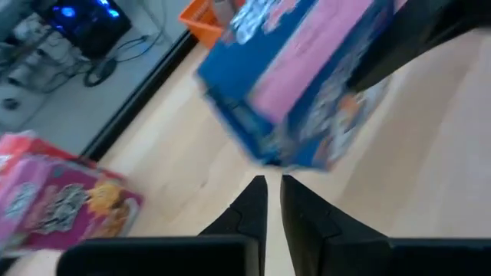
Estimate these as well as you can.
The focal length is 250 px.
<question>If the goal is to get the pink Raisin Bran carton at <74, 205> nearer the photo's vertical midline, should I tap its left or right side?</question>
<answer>Left</answer>
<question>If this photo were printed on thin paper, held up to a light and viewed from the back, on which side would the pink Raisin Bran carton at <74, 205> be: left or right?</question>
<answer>Right</answer>
